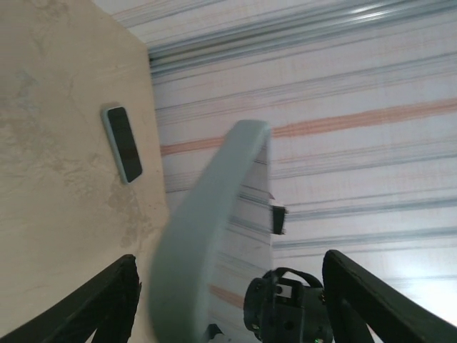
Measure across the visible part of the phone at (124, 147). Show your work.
Real span ~ 14.7 cm
Edges: (112, 108), (134, 180)
Span in the image = sqrt((134 - 112)**2 + (180 - 108)**2) = 75 px
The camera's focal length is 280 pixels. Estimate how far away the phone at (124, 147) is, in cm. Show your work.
Distance = focal length * real span / span in the image = 280 * 14.7 / 75 = 54.9 cm
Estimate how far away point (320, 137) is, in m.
0.713
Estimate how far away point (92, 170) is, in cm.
46.7
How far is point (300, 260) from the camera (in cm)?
73.6
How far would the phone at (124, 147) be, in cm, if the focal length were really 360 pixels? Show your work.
Distance = focal length * real span / span in the image = 360 * 14.7 / 75 = 70.6 cm
